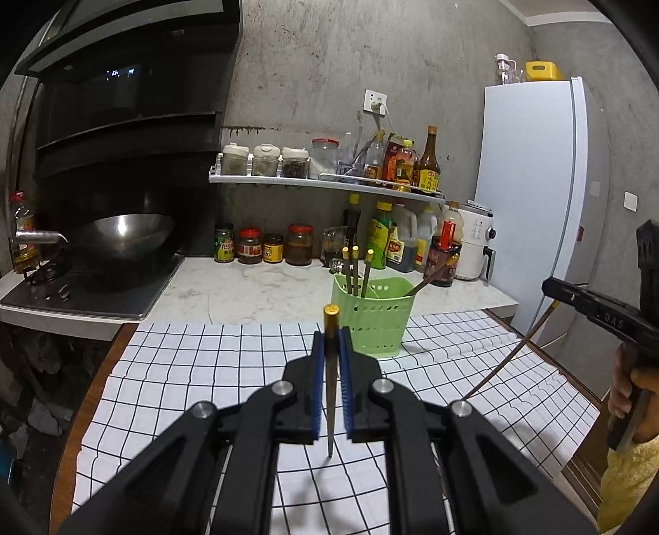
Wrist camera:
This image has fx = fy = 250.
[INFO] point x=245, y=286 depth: 0.674 meters
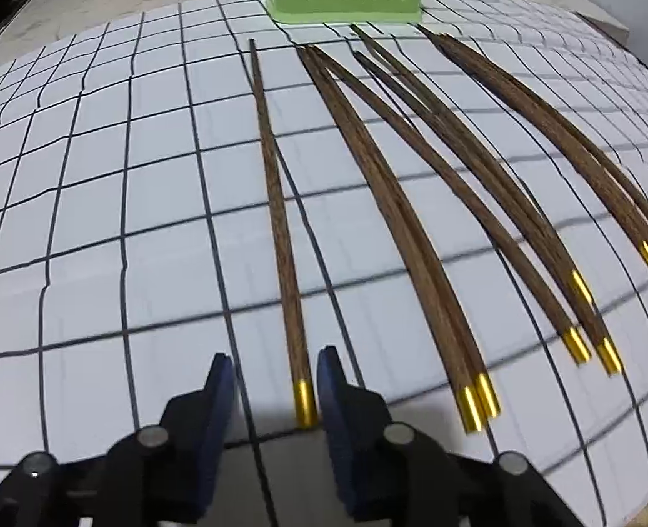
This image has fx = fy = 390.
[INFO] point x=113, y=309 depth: 0.134 meters
